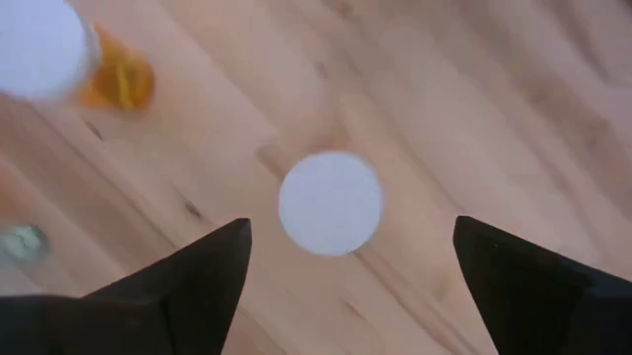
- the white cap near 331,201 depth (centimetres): 13.7
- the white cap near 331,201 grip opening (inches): 1.8
